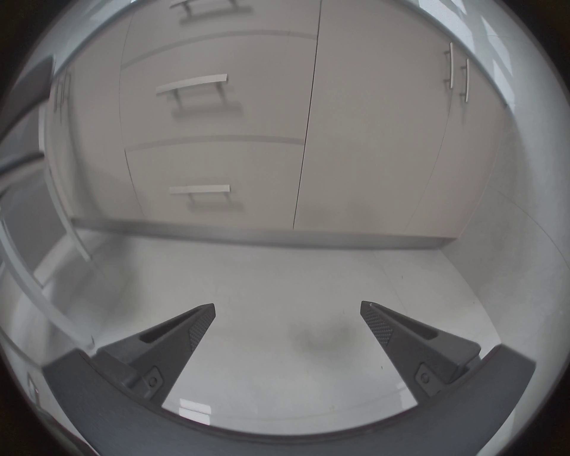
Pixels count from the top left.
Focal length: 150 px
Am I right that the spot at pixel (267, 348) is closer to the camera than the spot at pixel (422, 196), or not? yes
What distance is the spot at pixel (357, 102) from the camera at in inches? 9.5 inches
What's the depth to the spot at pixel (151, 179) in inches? 12.3 inches
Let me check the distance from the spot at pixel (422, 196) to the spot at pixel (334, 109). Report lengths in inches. 14.5 inches
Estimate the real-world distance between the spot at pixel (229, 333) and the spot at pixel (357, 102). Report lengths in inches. 21.6 inches
